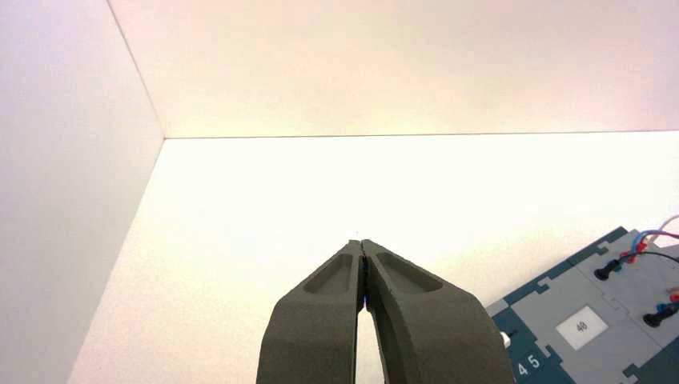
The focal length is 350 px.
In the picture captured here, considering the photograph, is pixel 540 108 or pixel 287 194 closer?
pixel 287 194

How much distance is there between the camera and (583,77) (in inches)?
20.83

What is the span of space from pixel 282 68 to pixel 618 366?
20.27 inches

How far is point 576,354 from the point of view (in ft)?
1.07

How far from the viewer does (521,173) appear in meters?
0.54

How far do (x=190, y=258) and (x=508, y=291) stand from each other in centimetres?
39.3

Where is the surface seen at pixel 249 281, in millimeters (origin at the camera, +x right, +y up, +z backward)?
(-108, -104, -418)

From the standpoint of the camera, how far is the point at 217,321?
38.7 cm

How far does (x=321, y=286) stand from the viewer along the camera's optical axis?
0.304 feet

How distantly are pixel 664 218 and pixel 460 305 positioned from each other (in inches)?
23.54

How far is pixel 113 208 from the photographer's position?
1.458ft

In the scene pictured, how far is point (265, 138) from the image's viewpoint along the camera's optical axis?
0.58m

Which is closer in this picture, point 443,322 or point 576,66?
point 443,322

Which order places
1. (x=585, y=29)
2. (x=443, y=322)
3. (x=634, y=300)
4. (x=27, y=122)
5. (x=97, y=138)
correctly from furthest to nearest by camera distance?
(x=585, y=29), (x=97, y=138), (x=634, y=300), (x=27, y=122), (x=443, y=322)

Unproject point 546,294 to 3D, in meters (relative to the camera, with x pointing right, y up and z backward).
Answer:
(0.219, -0.106, -0.364)

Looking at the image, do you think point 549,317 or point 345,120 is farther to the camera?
point 345,120

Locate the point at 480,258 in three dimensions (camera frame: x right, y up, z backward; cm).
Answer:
(18.0, -8.2, -44.2)

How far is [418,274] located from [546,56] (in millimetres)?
541

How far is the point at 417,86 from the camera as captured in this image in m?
0.53

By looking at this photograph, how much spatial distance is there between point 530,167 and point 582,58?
0.17 meters

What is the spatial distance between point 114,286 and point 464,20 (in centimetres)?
56.0

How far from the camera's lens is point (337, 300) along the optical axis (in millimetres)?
85

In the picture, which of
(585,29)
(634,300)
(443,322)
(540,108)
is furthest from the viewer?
(540,108)
